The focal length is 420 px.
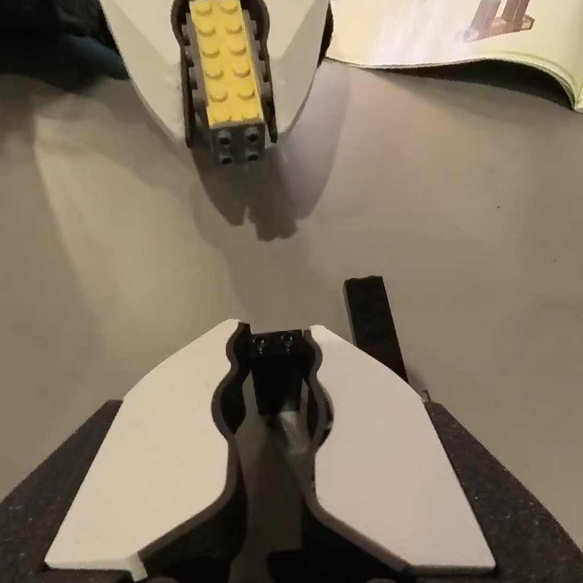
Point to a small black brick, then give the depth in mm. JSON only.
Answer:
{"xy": [274, 361], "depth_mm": 121}

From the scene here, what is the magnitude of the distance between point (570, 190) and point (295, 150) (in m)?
0.133

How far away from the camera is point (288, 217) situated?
21.1cm

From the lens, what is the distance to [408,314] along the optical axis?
18.0 cm

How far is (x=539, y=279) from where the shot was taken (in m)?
0.188

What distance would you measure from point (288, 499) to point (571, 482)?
98 millimetres

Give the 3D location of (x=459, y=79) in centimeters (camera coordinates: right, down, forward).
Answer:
(9.2, -11.3, 26.1)

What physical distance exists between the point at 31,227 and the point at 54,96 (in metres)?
0.098

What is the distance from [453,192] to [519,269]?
49 mm

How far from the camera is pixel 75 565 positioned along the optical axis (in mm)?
55

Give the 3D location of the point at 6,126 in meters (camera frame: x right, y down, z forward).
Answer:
(-0.162, -0.090, 0.252)

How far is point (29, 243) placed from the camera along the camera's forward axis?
0.206 metres

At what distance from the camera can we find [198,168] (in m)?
0.230

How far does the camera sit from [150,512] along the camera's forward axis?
64 mm

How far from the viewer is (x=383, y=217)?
0.687 ft
